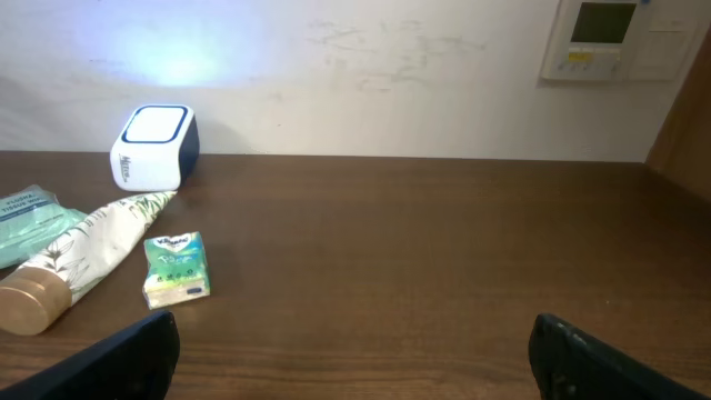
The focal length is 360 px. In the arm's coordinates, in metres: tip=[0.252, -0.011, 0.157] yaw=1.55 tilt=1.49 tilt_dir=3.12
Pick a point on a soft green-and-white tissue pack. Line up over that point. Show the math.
Soft green-and-white tissue pack: at (36, 220)
Going straight down, the gripper lands: below the picture
Error right in the picture ≈ -0.325 m
Error up in the picture ≈ 0.239 m
Picture right, in the arm's axes = (cos(yaw), sin(yaw)) = (cos(1.55), sin(1.55)) = (0.021, 1.000)
Picture up, in the arm's axes = (-sin(yaw), cos(yaw)) = (-1.000, 0.021)
Move = error right × picture right + error up × picture up = -0.325 × (0.021, 1.000) + 0.239 × (-1.000, 0.021) = (-0.246, -0.320) m
Goal = tip + move = (0.252, -0.011) + (-0.246, -0.320) = (0.006, -0.331) m
Length of the move = √((-0.246)² + (-0.320)²) = 0.404 m
Lined up to begin with (within 0.02 m)? 0.404 ≥ 0.02, so no
